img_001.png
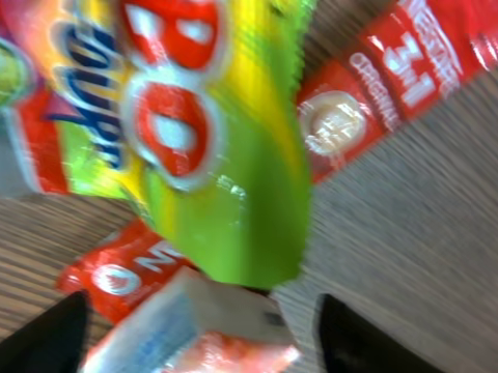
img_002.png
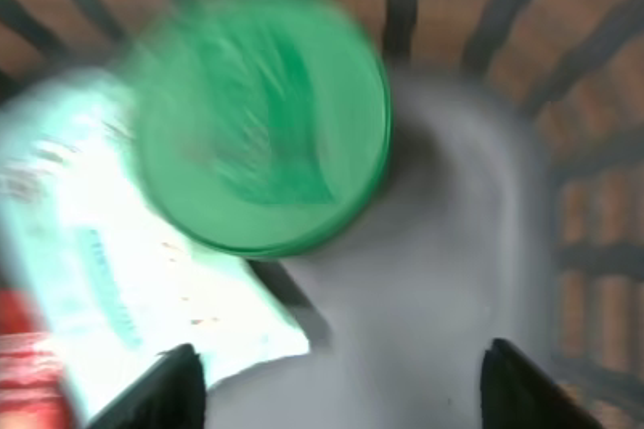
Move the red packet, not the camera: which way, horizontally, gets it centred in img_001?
left
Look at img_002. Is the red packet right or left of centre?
left
